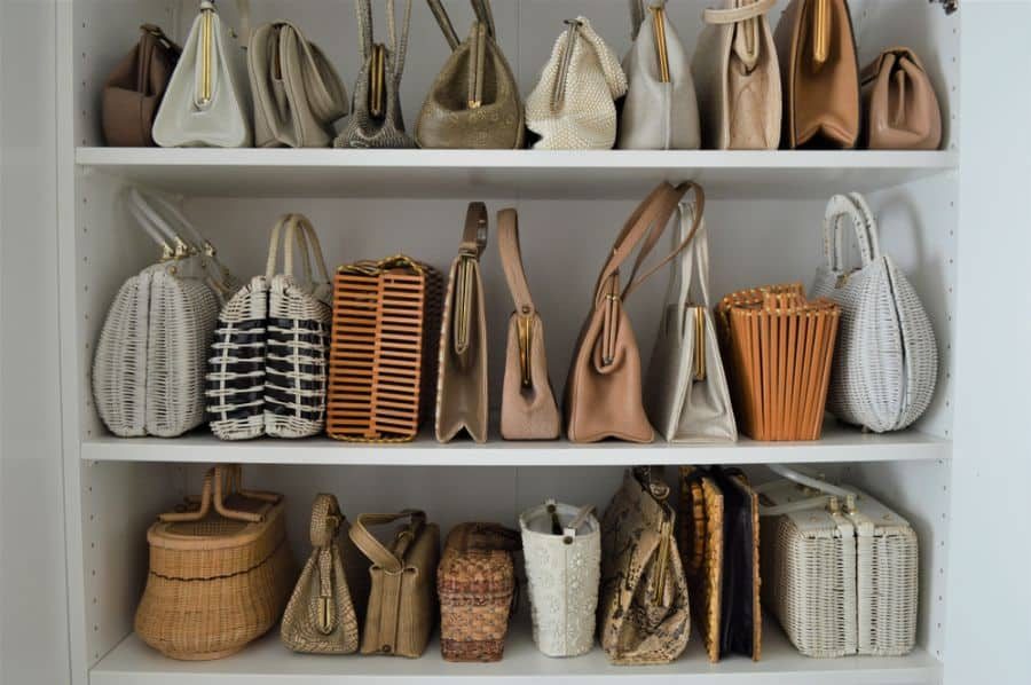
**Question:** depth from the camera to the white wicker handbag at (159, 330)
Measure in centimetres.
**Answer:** From the lens, the white wicker handbag at (159, 330) is about 126.0 centimetres away.

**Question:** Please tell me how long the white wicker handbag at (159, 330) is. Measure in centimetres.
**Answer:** The object referred to as the white wicker handbag at (159, 330) is roughly 28.1 centimetres long.

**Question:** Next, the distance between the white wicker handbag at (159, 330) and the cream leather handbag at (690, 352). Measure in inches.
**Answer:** The distance from the white wicker handbag at (159, 330) to the cream leather handbag at (690, 352) is 25.8 inches.

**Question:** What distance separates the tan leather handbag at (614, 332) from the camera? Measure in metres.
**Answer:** The distance from the camera to the tan leather handbag at (614, 332) is 1.254 metres.

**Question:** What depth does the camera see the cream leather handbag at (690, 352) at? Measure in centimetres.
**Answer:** The distance from the camera to the cream leather handbag at (690, 352) is 125.3 centimetres.

